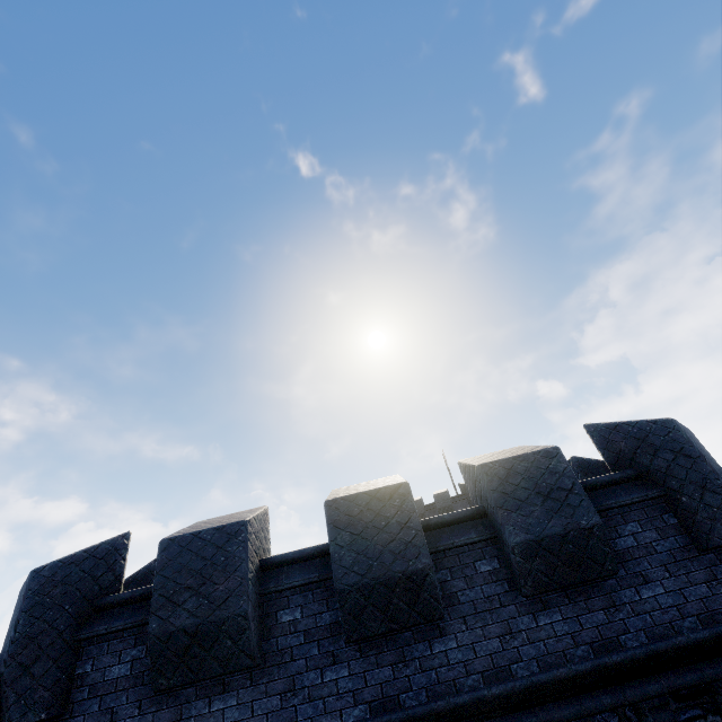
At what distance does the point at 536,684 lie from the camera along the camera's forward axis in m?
4.52

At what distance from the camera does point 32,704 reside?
467 cm

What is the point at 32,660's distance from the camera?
487 cm

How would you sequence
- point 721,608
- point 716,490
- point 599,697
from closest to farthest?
point 599,697, point 721,608, point 716,490

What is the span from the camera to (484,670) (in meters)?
4.68

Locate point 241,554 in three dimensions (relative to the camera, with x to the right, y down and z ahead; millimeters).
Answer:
(-1735, 2820, 5262)

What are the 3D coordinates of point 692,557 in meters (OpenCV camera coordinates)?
(4.75, 2.83, 5.18)

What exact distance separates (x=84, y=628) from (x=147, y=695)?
140 cm

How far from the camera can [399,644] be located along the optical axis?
4.91m

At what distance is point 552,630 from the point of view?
486 centimetres

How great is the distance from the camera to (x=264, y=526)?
6.31 meters

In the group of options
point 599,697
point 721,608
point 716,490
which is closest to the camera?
point 599,697

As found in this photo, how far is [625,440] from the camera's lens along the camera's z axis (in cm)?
621

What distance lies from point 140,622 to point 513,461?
606cm

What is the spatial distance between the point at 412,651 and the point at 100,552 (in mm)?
5163

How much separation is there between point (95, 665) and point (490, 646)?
549cm

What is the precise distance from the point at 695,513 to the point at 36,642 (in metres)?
9.57

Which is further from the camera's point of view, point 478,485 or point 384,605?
point 478,485

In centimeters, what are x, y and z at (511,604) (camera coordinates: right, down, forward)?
(211, 341, 506)

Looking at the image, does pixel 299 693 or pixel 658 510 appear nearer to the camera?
pixel 299 693

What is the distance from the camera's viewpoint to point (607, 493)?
19.0ft

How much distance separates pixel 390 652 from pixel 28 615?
5.10 meters
